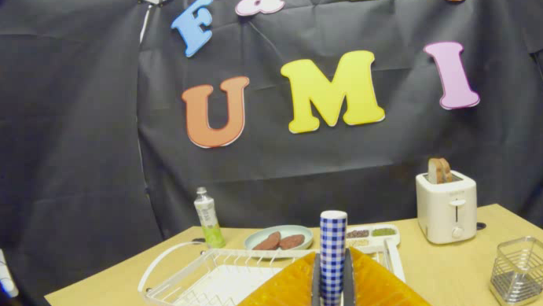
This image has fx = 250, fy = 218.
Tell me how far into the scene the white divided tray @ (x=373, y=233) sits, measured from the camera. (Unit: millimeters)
It's 619mm away.
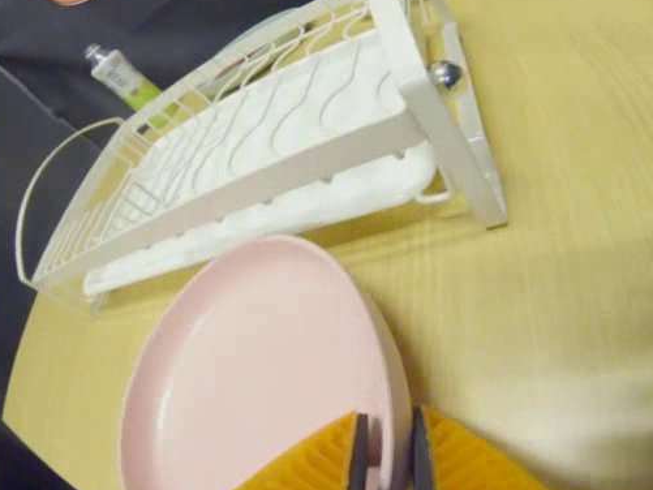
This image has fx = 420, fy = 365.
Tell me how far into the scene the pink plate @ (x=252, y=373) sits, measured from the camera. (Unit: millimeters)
It's 209mm away.
